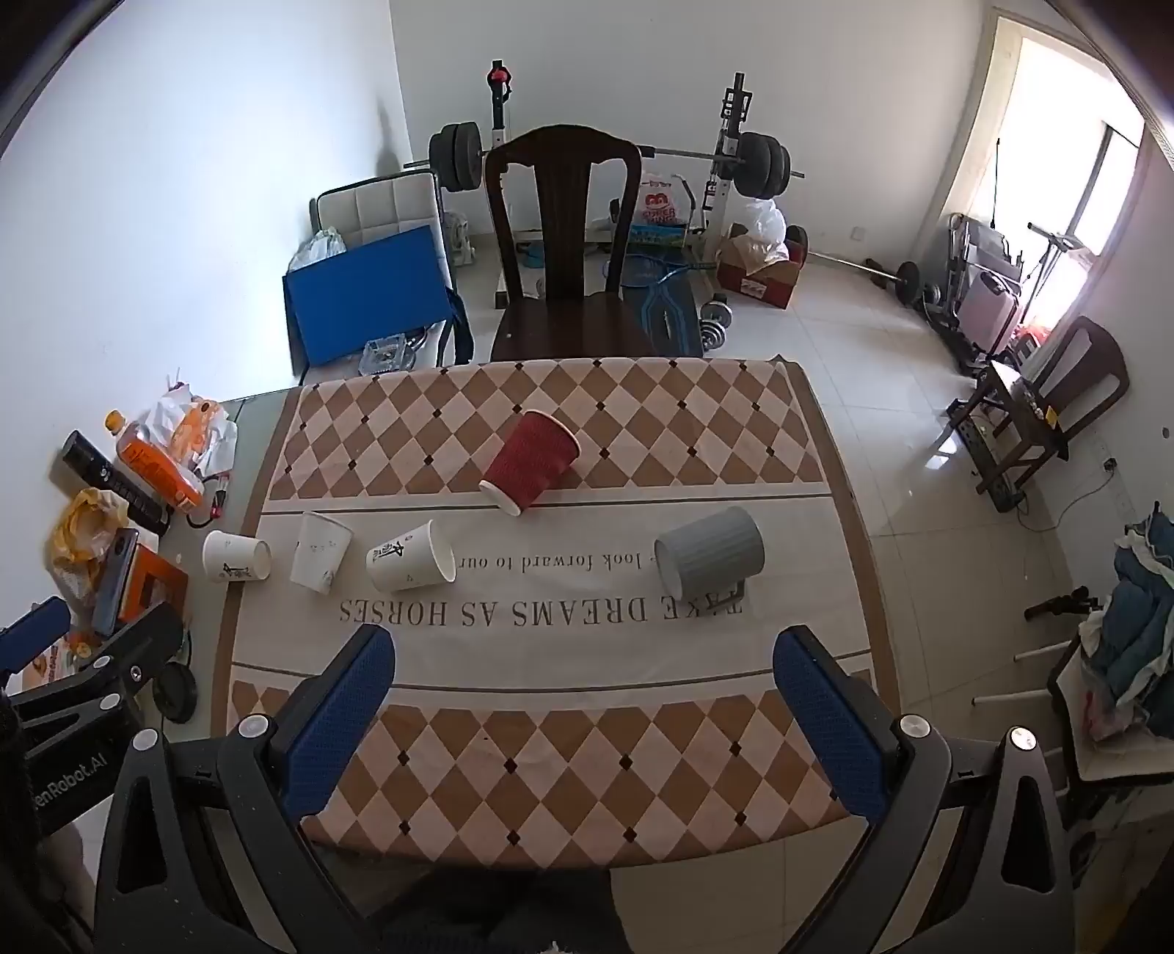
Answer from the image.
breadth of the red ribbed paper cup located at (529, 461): 7.9cm
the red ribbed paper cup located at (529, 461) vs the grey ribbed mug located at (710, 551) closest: The grey ribbed mug
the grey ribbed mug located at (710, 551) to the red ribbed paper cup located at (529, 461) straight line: 23.0cm
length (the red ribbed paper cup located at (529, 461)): 12.3cm
